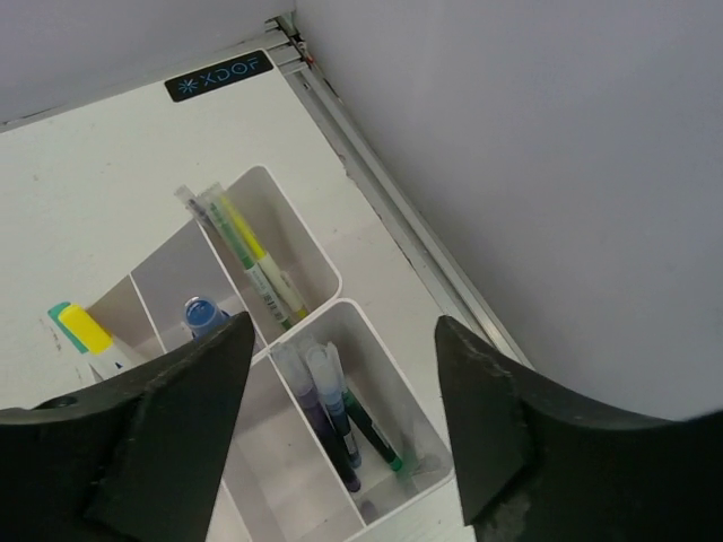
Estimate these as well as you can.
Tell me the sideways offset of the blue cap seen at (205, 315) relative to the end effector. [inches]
About 3in left, I think.
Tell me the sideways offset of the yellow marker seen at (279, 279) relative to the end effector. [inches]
About 2in left, I think.
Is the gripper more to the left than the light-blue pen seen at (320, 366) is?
Nope.
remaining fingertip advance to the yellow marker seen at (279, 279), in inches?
4in ahead.
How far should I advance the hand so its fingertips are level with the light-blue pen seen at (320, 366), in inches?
1in forward.
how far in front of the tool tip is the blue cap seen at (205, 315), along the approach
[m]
0.04m.
